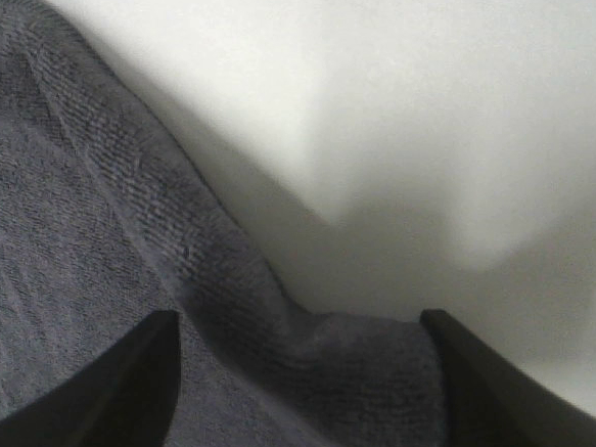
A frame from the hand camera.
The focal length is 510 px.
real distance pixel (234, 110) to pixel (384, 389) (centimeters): 7
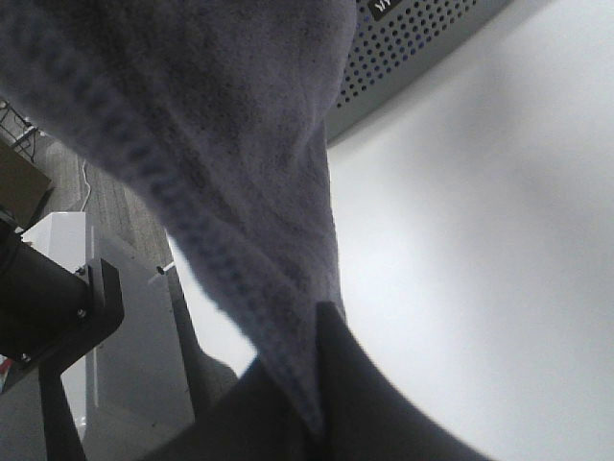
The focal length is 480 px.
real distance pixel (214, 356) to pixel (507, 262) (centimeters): 25
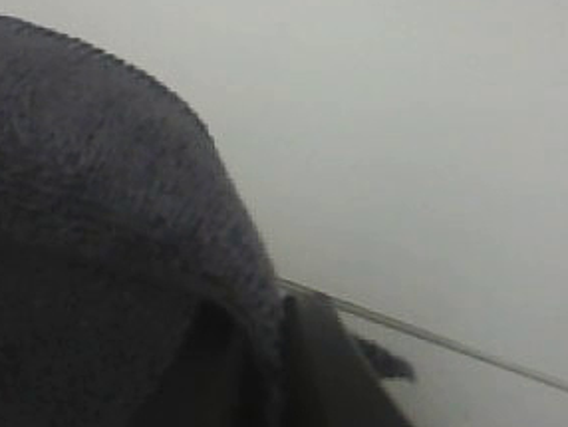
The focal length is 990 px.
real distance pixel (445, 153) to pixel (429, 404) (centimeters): 9
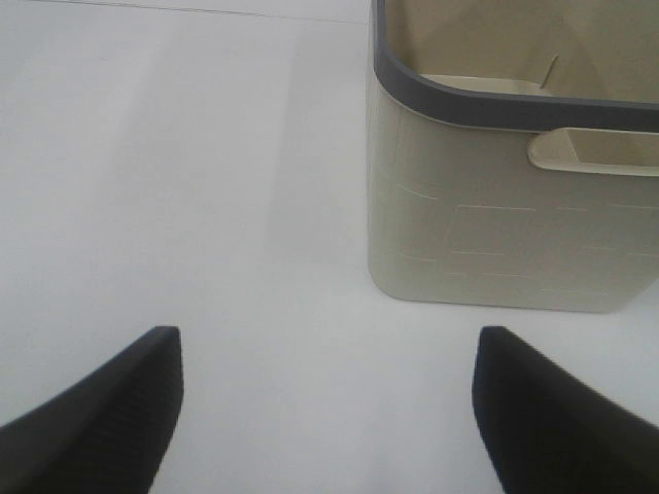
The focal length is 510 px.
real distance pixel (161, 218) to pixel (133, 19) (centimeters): 34
